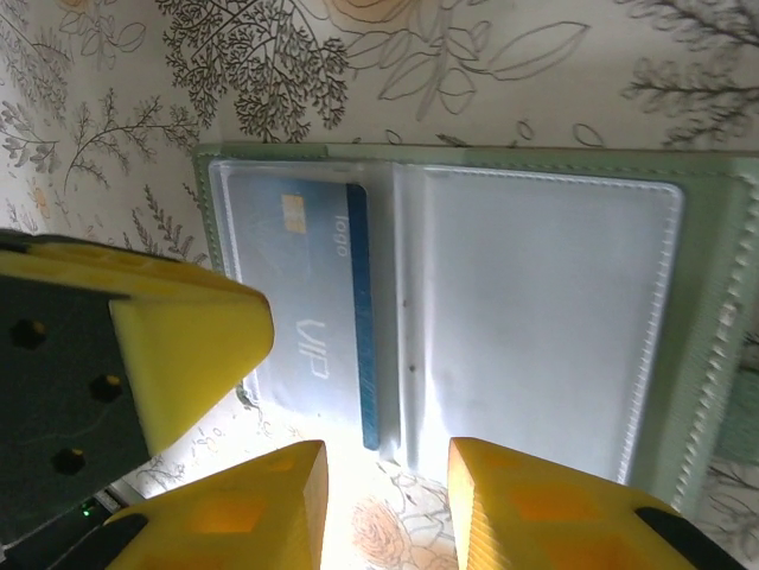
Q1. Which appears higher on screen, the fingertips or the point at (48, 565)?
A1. The fingertips

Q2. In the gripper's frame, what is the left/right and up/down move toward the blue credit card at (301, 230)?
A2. Left by 2.4 centimetres; up by 2.8 centimetres

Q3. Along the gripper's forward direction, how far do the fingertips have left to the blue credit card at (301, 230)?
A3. Approx. 6.0 centimetres

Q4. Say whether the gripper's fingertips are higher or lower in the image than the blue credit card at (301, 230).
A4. Lower

